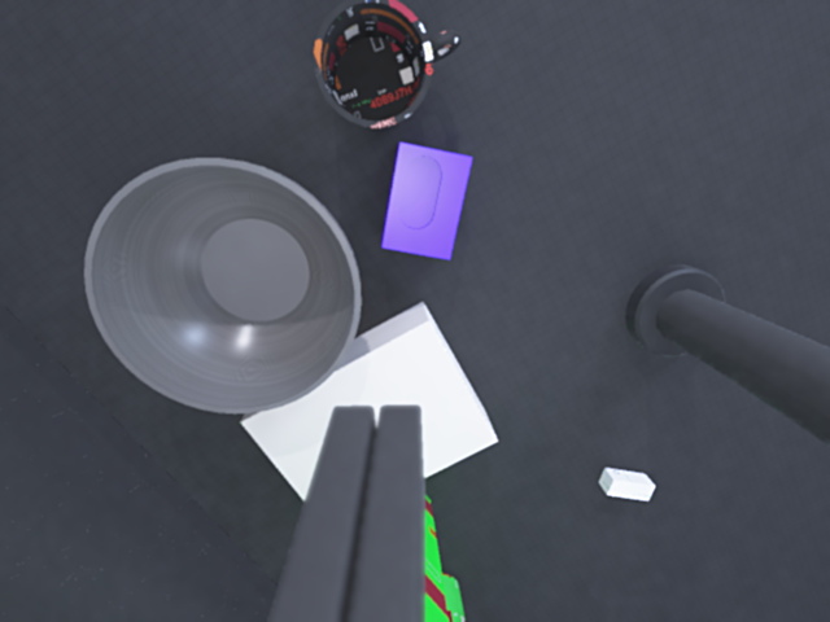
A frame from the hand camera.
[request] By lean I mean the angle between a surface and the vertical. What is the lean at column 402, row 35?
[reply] 4 degrees.
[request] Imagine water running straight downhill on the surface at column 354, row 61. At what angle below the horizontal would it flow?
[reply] 0 degrees.
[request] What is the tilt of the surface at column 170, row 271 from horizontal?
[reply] 46 degrees.
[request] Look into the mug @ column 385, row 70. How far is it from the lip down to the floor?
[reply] 6.6 centimetres.
